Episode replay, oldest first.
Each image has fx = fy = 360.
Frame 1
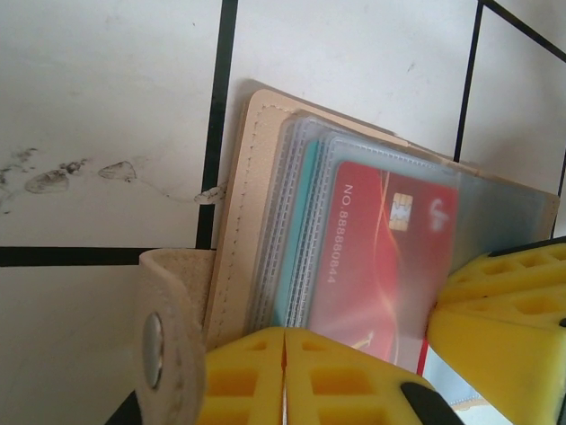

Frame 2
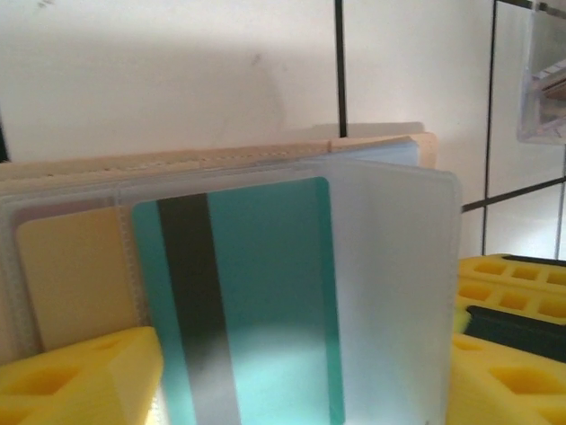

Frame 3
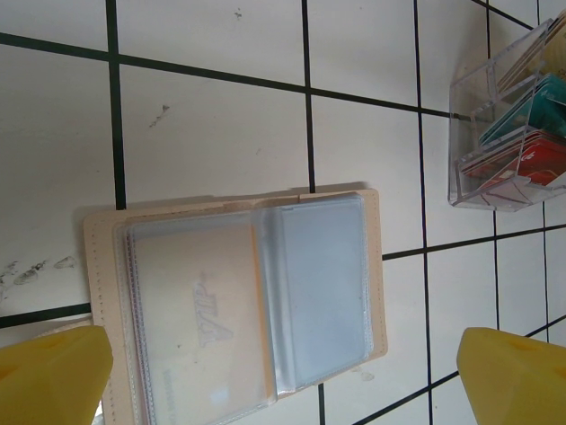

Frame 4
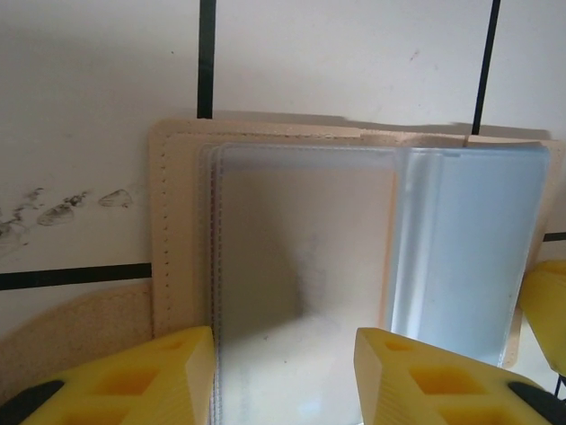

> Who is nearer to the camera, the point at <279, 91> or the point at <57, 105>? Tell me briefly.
The point at <57, 105> is closest.
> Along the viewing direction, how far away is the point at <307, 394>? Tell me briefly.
About 4.4 inches from the camera.
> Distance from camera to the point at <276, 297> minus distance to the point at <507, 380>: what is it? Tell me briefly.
by 1.4 inches
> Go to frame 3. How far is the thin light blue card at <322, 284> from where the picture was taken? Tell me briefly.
About 7.6 inches.
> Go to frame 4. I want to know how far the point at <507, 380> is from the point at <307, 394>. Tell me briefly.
I'd say 2.5 inches.
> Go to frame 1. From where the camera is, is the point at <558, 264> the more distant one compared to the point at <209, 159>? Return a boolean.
true
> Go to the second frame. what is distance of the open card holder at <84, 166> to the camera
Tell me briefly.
3.3 inches from the camera.
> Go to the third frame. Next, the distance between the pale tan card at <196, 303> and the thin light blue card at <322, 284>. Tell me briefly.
2.7 inches or so.
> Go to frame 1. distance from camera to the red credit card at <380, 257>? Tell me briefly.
4.3 inches or so.
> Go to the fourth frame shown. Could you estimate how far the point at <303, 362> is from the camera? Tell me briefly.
4.3 inches.
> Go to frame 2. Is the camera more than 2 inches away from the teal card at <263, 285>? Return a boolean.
true
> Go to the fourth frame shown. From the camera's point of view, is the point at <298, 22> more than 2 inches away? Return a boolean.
true
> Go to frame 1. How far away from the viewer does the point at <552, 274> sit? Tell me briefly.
I'd estimate 4.6 inches.
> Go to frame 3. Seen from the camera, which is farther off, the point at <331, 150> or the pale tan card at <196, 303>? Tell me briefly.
Looks like the point at <331, 150>.
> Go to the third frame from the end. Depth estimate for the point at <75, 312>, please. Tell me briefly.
It's about 3.3 inches away.
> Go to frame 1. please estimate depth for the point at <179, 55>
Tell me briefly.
3.1 inches or so.
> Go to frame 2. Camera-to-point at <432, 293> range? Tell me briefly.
Depth: 3.1 inches.
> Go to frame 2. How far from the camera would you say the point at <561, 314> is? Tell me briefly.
I'd say 4.5 inches.
